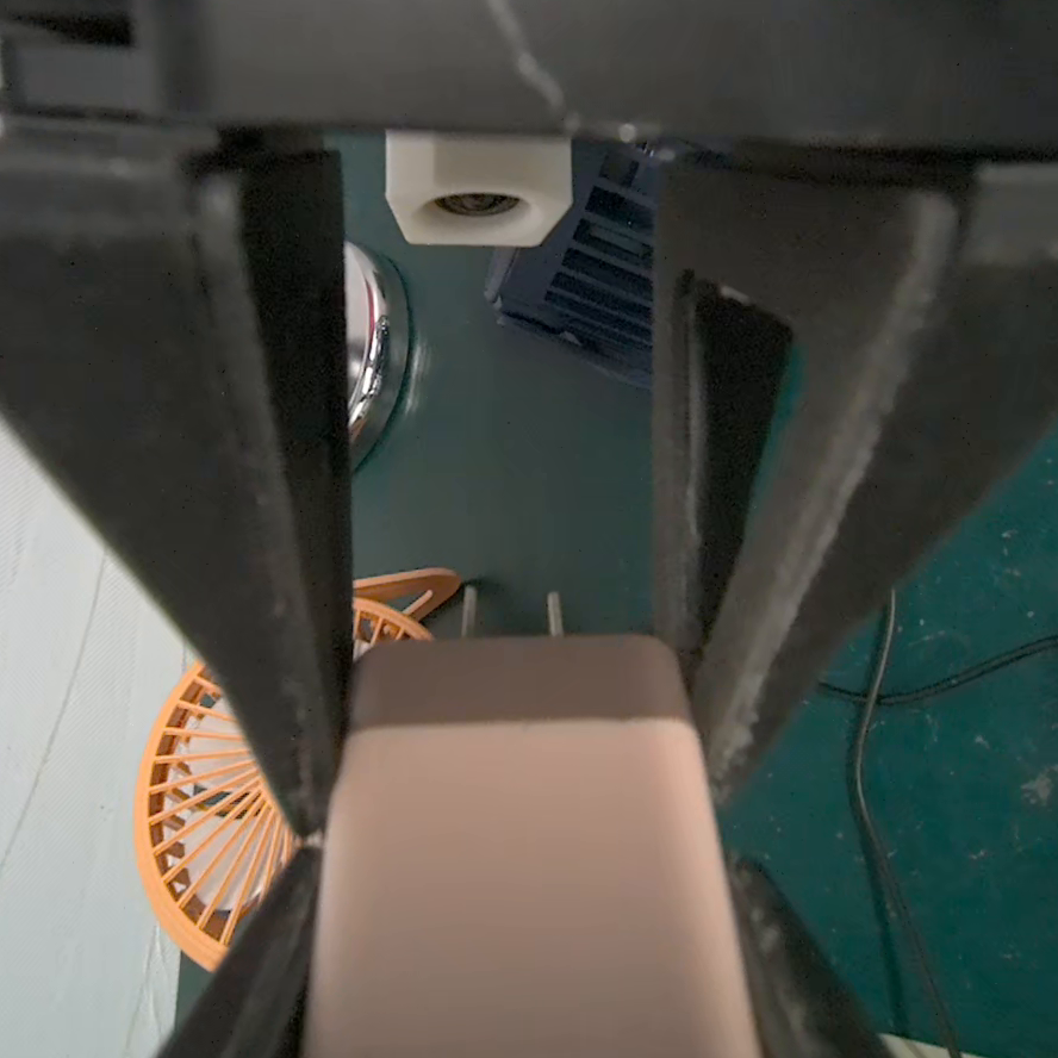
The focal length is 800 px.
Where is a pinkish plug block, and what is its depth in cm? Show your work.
Pixel: (526, 990)
Edges: (317, 909), (733, 909)
Size in pixels = 733 - 317 = 416 px
True size ≈ 4.0 cm
Distance from the camera = focal length · true size / size in pixels = 800 · 4.0 / 416 = 7.7 cm
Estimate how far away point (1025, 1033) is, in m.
0.222
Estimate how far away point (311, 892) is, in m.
0.085
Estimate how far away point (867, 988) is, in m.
0.247
